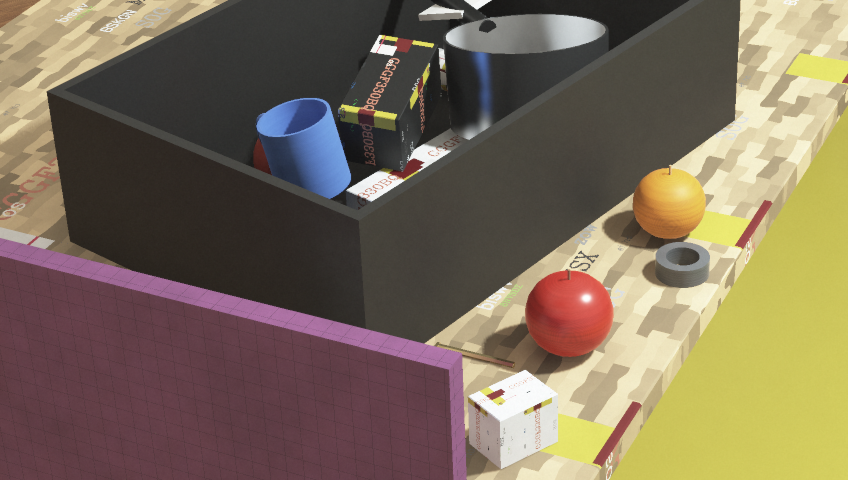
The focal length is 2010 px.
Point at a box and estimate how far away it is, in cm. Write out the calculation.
Position in the image: (390, 102)
Edges: (359, 162), (420, 42)
Apparent size = √((420 - 359)² + (162 - 42)²) = 135 px
True size ≈ 14.2 cm
Distance = focal length × true size / apparent size = 2010 × 14.2 / 135 = 211.4 cm
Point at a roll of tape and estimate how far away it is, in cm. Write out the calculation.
Position in the image: (682, 272)
Edges: (655, 265), (709, 265)
Apparent size = 709 - 655 = 54 px
True size ≈ 5.1 cm
Distance = focal length × true size / apparent size = 2010 × 5.1 / 54 = 189.8 cm
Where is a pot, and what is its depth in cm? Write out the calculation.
Position in the image: (511, 75)
Edges: (446, 70), (608, 46)
Apparent size = √((608 - 446)² + (70 - 46)²) = 164 px
True size ≈ 16.6 cm
Distance = focal length × true size / apparent size = 2010 × 16.6 / 164 = 203.5 cm
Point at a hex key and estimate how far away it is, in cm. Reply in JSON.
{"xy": [478, 356], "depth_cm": 181.3}
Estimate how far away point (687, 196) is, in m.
1.938
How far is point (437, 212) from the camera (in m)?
1.790
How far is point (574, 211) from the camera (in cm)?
197.4
